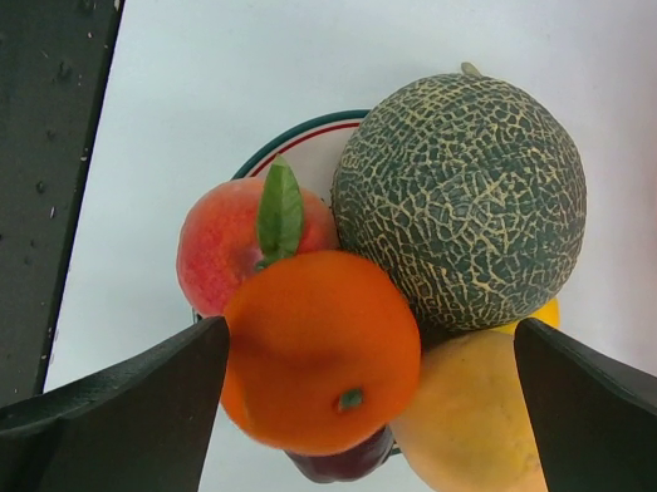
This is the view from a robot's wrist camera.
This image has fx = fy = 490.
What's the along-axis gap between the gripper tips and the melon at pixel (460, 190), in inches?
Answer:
around 2.2in
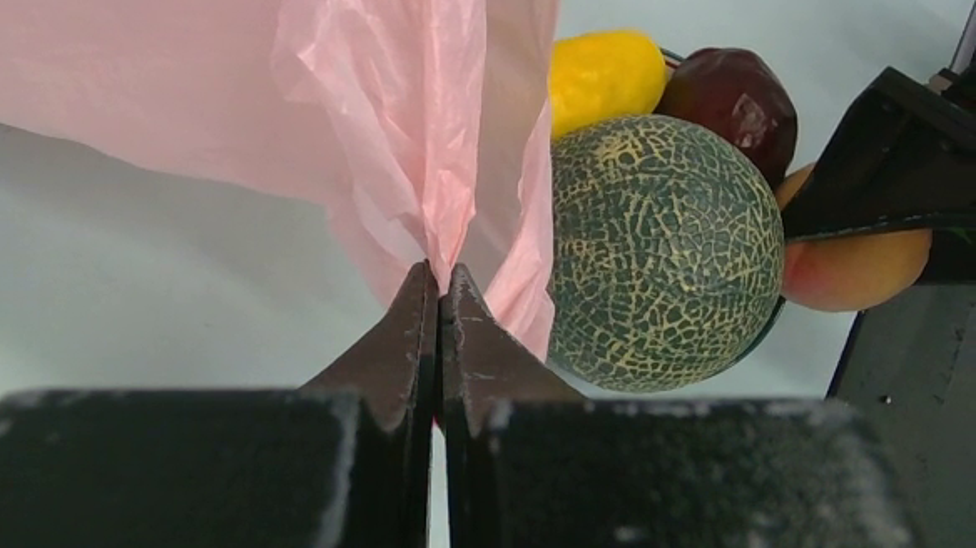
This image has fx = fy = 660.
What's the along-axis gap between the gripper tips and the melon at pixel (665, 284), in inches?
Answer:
around 1.8in
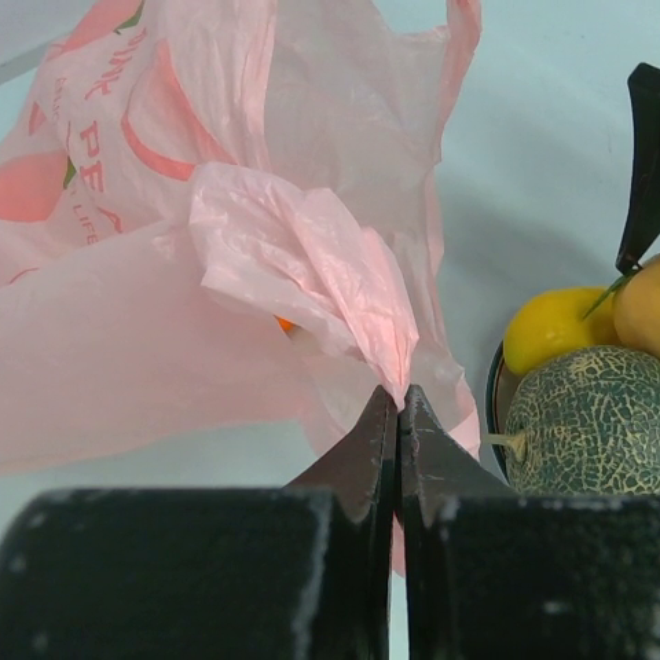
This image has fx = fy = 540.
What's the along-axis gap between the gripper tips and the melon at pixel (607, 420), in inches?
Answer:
around 2.5in
